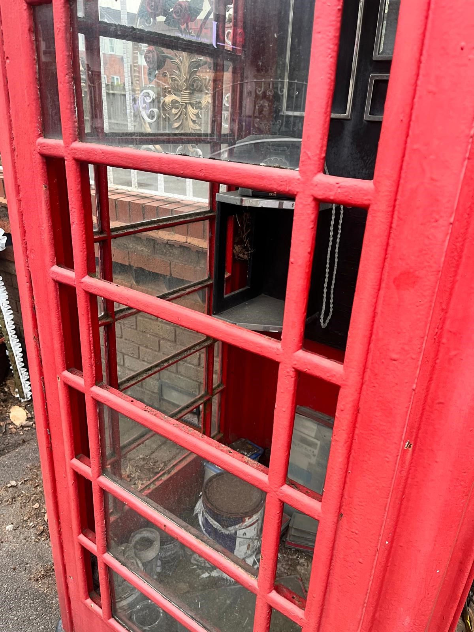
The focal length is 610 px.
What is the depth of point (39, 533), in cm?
279.1
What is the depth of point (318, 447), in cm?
251.6
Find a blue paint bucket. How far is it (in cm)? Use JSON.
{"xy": [233, 514], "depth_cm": 208.7}
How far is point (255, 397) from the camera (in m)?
2.866
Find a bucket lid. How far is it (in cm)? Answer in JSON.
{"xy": [232, 496], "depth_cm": 221.5}
